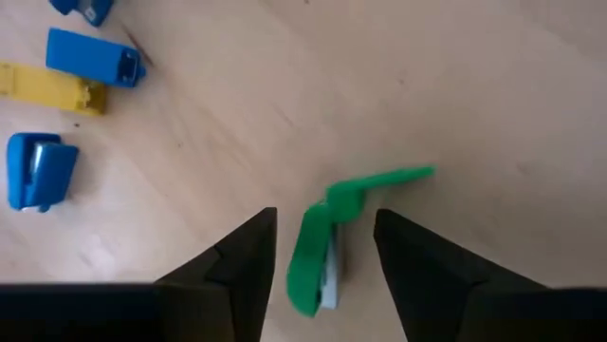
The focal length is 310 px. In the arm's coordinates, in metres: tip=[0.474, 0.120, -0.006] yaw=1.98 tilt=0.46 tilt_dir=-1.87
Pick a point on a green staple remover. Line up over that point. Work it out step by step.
Green staple remover: pixel (334, 237)
Spot straight below the gripper: (332, 224)
Error right in the image: about 0.001 m
Error up in the image: about -0.005 m
Image right, in the arm's axes = (cos(yaw), sin(yaw)) = (cos(1.98), sin(1.98)) = (-0.398, 0.917)
Image up, in the arm's axes = (-sin(yaw), cos(yaw)) = (-0.917, -0.398)
Move = error right * image right + error up * image up = 0.001 * (-0.398, 0.917) + (-0.005) * (-0.917, -0.398) = (0.004, 0.003) m
Goal = tip + move = (0.474, 0.120) + (0.004, 0.003) = (0.478, 0.123) m
Length of the move = sqrt(0.004^2 + 0.003^2) = 0.005 m
Already lined up (within 0.02 m)? 0.005 < 0.02, so yes
